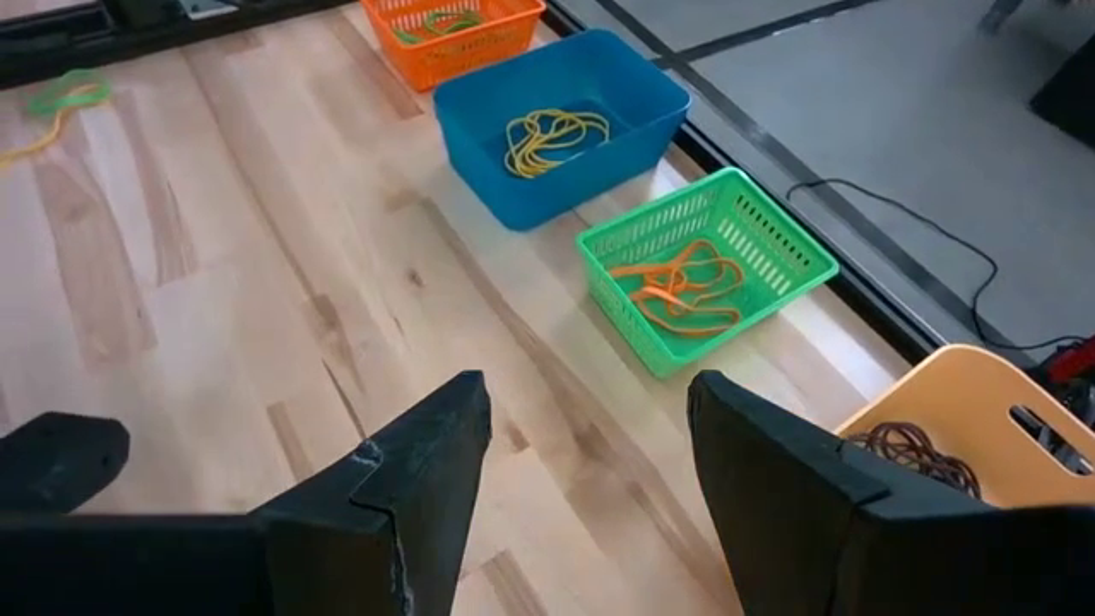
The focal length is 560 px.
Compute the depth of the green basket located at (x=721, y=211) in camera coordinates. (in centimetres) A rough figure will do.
44 centimetres
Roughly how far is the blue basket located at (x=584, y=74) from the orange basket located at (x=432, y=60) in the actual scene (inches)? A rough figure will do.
6 inches
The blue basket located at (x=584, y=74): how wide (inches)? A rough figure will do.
8 inches
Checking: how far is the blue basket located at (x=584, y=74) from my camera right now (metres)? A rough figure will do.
0.52 metres
